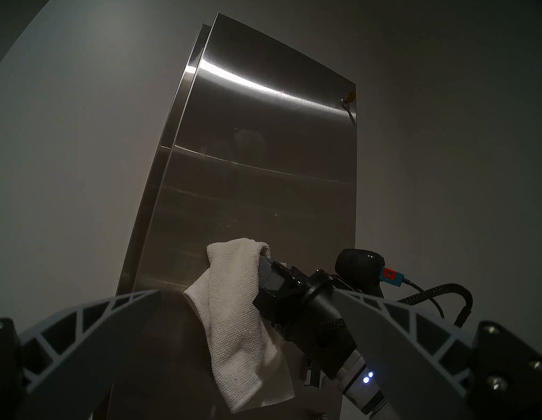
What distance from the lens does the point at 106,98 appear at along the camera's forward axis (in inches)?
13.34

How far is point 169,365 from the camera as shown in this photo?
0.249 meters

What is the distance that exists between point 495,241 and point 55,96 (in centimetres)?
82.0

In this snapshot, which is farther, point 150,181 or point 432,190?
point 432,190

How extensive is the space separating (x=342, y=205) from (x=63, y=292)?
0.410 metres

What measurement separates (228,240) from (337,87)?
14.65 inches

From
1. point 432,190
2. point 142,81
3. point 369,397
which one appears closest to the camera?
point 369,397

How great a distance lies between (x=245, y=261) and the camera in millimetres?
281

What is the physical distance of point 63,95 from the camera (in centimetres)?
30.9

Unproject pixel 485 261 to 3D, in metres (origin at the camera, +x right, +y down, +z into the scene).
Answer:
(0.449, 0.103, 0.497)

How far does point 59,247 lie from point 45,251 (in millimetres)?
18

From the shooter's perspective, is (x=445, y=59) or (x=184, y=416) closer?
(x=184, y=416)

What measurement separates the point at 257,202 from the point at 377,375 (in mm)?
282

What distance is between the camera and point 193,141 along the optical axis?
0.328m

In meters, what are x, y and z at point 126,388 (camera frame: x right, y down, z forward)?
(-0.146, 0.183, 0.222)

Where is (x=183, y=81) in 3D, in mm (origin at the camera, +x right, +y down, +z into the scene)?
(-124, -188, 358)

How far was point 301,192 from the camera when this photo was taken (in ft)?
1.278

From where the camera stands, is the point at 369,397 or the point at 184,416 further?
the point at 184,416

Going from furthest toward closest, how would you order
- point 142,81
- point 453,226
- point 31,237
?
point 453,226 → point 142,81 → point 31,237

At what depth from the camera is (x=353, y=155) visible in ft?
1.523

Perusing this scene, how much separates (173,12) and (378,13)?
2.509 ft

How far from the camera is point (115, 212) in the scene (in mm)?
309

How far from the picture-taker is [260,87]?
405 millimetres
